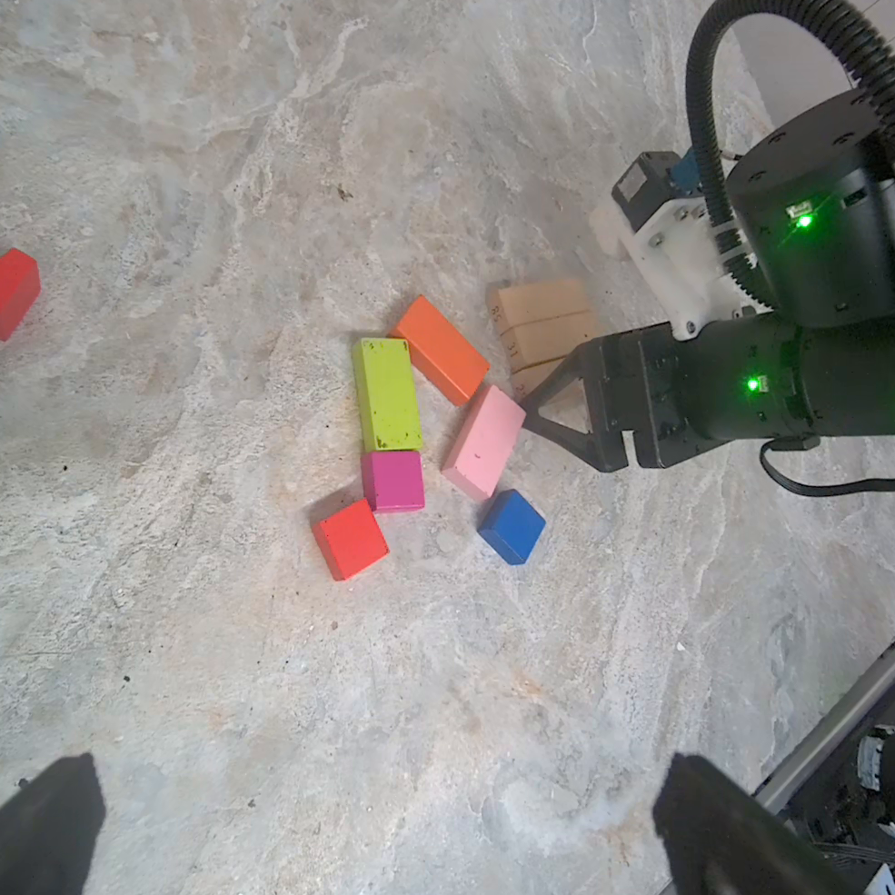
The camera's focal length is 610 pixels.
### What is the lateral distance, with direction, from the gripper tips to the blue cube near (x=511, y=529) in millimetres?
80 millimetres to the right

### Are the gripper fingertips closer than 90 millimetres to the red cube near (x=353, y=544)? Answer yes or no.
no

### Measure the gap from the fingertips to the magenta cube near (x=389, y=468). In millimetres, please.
approximately 235 millimetres

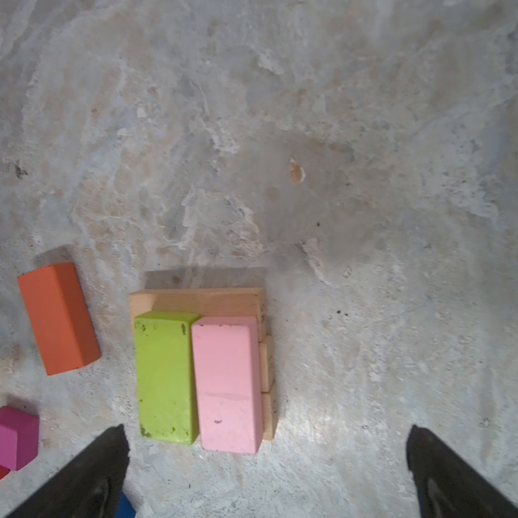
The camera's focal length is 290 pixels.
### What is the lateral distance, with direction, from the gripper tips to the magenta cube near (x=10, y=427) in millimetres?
168 millimetres to the left

